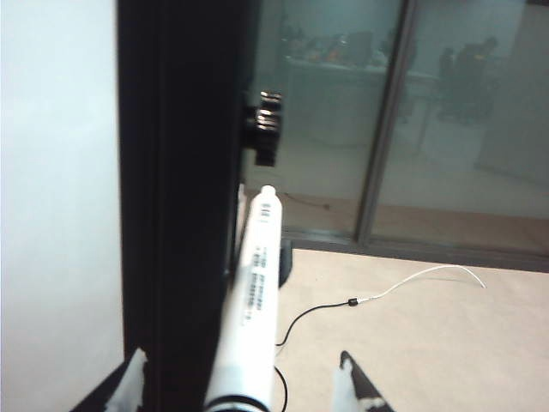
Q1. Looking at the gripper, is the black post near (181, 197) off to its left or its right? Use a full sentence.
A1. The lateral correction needed for the black post near (181, 197) is to the left.

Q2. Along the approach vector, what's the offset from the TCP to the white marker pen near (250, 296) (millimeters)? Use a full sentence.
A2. The fingertips would draw level with the white marker pen near (250, 296) after a forward move of 19 millimeters.

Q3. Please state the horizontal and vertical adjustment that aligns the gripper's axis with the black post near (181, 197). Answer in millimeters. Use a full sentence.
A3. It's 19 millimeters to the left and 26 millimeters up in the gripper's frame.

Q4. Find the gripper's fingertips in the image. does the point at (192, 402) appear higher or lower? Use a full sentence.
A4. In the image, the point at (192, 402) appears lower than the gripper's fingertips.

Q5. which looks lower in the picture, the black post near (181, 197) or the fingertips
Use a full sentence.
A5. The fingertips are lower in the picture.

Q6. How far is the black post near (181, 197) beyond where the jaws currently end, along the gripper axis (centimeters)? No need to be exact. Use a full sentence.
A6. Counting only the direction the gripper points, the black post near (181, 197) is ahead of the jaw tips by 3 centimeters.

